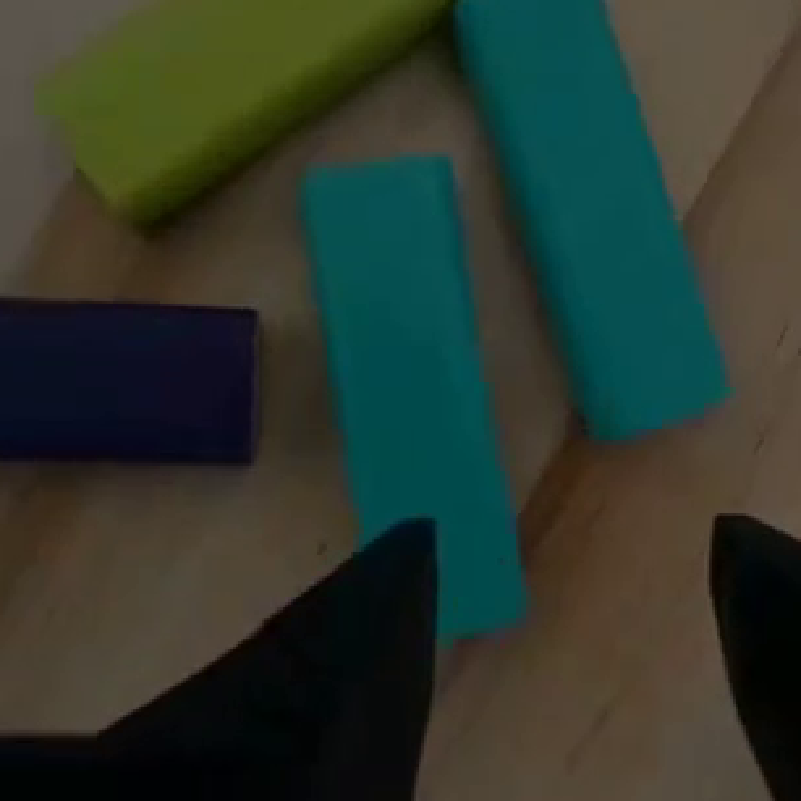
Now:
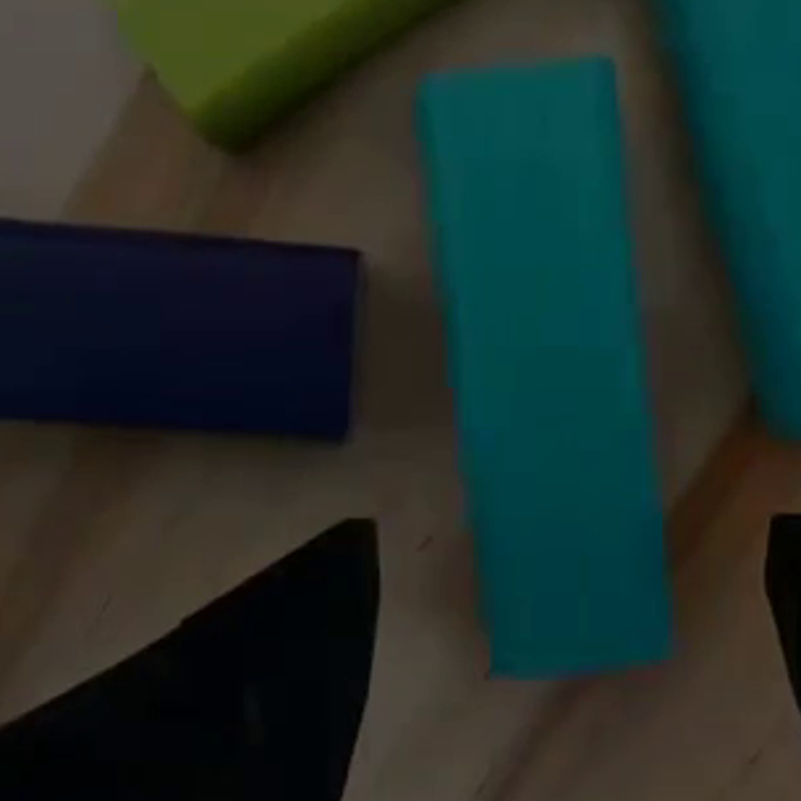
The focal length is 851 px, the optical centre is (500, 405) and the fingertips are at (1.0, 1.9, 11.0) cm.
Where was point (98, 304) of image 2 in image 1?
[42, 362]
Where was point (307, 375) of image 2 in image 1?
[216, 411]
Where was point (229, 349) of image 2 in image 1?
[151, 393]
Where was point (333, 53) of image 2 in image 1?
[228, 158]
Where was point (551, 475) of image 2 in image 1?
[416, 480]
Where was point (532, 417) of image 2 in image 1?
[398, 435]
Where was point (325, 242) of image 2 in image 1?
[227, 305]
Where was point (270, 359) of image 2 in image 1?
[186, 400]
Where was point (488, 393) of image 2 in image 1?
[361, 418]
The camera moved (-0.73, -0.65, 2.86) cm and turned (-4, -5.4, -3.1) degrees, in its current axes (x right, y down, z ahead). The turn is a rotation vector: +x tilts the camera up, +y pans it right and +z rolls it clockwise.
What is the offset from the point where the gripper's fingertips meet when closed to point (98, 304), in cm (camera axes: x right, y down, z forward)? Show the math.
Same point in image 1: (42, 362)
Lens distortion: small
With the camera's turn undone = (42, 362) rotated by (4, 5.4, 3.1) degrees = (142, 284)
Parallax in x = 142 - 98 = 44 px
Pixels from centre = 142 - 500 = -358 px
Depth = (focal length * move right - pixels from centre * move ahead) / parallax = (851 * (-0.73) - (-358) * 2.86) / 44 = (-621.23 - (-1023.88)) / 44 = 402.65 / 44 = 9.2 cm
Right of the camera = (x - centre x) * depth / focal length = (98 - 500) * 9.2 / 851 = -4.3 cm
Down from the camera = (y - centre y) * depth / focal length = (304 - 405) * 9.2 / 851 = -1.1 cm
From the fingertips = (right, down, depth) - fingertips = (-4.3, -1.1, 9.2) - (1.0, 1.9, 11.0) = (-5.3, -3.0, -1.8) cm
Between the fingers? no
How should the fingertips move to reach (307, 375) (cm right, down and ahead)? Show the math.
Same point in image 1: (216, 411)
Lens distortion: small
With the camera's turn undone = (216, 411) rotated by (4, 5.4, 3.1) degrees = (304, 339)
Parallax in y = 339 - 375 = -36 px
Pixels from centre = 339 - 405 = -66 px
Depth = (focal length * move down - pixels from centre * move ahead) / parallax = (851 * (-0.65) - (-66) * 2.86) / (-36) = (-553.15 - (-188.76)) / (-36) = -364.39 / (-36) = 10.1 cm
Right of the camera = (x - centre x) * depth / focal length = (307 - 500) * 10.1 / 851 = -2.3 cm
Down from the camera = (y - centre y) * depth / focal length = (375 - 405) * 10.1 / 851 = -0.4 cm
From the fingertips = (right, down, depth) - fingertips = (-2.3, -0.4, 10.1) - (1.0, 1.9, 11.0) = (-3.3, -2.3, -0.9) cm
Between the fingers? no
